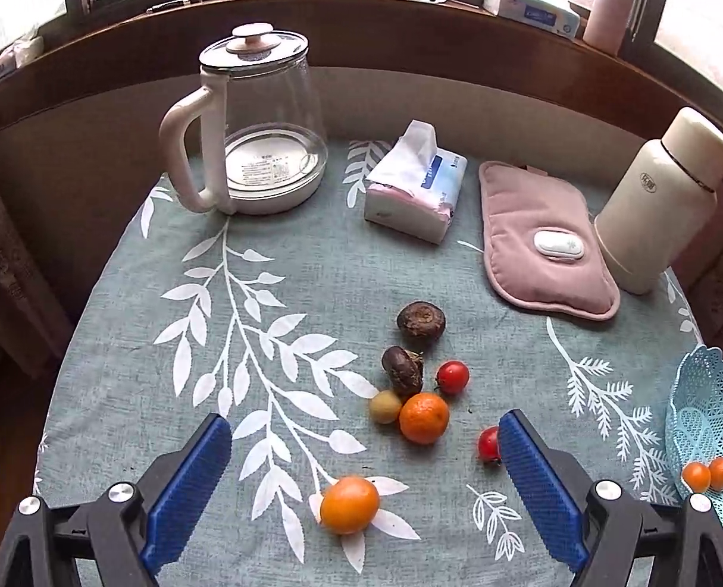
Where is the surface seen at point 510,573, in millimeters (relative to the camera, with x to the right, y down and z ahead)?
(118, 219, 208)

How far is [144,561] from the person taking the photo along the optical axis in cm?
5.0

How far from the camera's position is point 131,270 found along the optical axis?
1.095 feet

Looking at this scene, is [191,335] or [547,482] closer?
[547,482]

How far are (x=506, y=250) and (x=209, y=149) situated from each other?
0.328 meters

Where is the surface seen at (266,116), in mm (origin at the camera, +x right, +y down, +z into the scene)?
(-107, -201, 370)

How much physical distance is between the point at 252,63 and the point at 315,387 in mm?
292

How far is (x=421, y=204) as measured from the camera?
371mm

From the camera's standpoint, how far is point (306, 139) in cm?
44.3

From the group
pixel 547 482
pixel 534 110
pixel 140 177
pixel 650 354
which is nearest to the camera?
pixel 547 482

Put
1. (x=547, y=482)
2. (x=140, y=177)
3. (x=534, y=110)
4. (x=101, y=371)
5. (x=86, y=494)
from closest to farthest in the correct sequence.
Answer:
(x=547, y=482)
(x=86, y=494)
(x=101, y=371)
(x=534, y=110)
(x=140, y=177)

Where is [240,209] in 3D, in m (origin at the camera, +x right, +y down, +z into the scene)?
(-0.140, -0.099, 0.403)

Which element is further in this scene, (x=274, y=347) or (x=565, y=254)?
(x=565, y=254)

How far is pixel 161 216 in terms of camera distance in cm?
38.4

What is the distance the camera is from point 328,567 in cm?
21.0

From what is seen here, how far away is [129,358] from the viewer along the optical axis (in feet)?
0.929

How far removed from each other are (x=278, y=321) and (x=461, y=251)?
0.212 metres

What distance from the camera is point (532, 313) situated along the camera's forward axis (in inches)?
13.81

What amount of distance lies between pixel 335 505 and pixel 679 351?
0.455m

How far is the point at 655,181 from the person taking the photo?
29.8 cm

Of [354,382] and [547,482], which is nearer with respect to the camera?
[547,482]

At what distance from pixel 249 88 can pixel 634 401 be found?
0.506m

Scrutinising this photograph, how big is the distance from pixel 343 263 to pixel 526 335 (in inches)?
7.80
